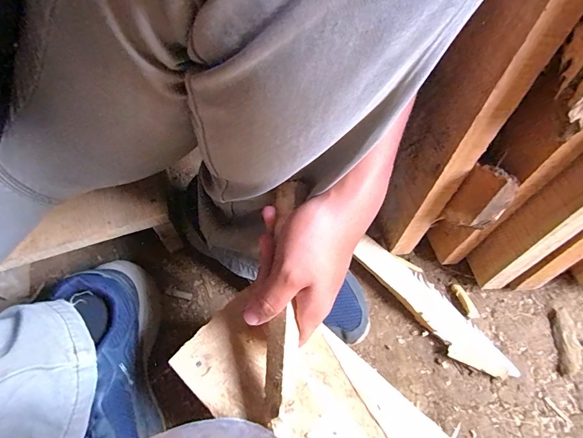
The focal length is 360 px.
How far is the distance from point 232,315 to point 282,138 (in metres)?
0.210

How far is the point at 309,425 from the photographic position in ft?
0.923

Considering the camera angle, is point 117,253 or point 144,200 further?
point 117,253

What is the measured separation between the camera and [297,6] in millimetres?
107

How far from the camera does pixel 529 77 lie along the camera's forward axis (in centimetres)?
28.7

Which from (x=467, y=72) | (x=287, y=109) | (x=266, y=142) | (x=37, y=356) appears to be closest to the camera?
(x=287, y=109)

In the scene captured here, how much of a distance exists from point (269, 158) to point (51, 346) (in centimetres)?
26.2

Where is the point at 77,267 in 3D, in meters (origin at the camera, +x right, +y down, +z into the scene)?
(-0.298, 0.067, 0.491)

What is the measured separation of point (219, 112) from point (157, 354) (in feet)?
1.208

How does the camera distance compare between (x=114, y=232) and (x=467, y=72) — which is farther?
(x=114, y=232)

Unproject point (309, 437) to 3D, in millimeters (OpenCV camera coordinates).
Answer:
(14, 170, 277)

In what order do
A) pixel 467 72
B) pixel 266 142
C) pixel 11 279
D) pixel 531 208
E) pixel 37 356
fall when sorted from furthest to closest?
pixel 11 279, pixel 531 208, pixel 467 72, pixel 37 356, pixel 266 142

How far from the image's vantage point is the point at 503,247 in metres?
0.425

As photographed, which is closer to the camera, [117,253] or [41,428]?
[41,428]

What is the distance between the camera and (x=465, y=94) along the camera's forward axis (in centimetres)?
32.8

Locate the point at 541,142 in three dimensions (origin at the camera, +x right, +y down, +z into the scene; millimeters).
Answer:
(225, -68, 331)

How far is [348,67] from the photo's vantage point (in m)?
0.130

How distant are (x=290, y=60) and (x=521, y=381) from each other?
18.24 inches

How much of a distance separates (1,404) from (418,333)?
0.420 metres

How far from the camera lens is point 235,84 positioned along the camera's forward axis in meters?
0.137

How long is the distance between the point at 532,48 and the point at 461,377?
347mm

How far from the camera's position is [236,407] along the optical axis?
288 millimetres

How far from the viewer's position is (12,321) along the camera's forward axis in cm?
31.5
